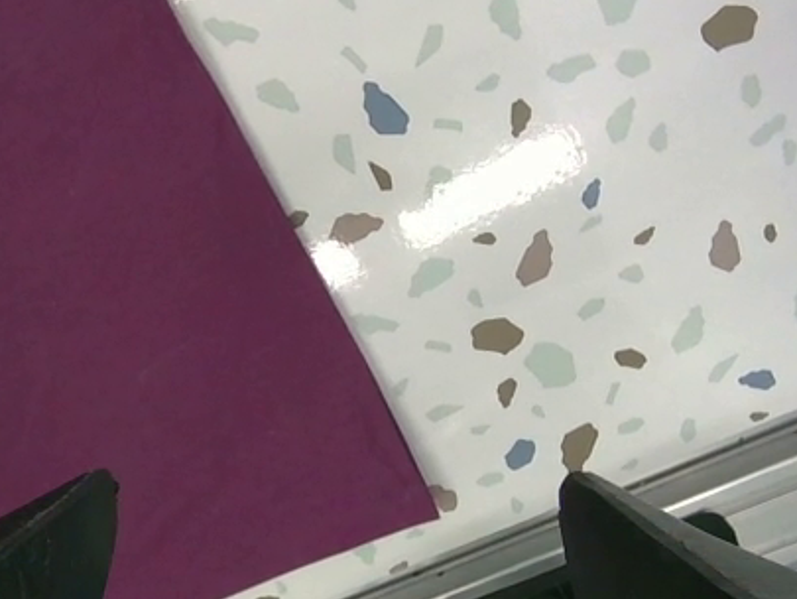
How much farther forward along the tool axis is the purple cloth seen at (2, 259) than the fingertips?
(A) 14.9 centimetres
(B) 23.2 centimetres

A

lateral delta fingertips to the purple cloth
(A) left: 13.0 centimetres
(B) right: 13.0 centimetres

A

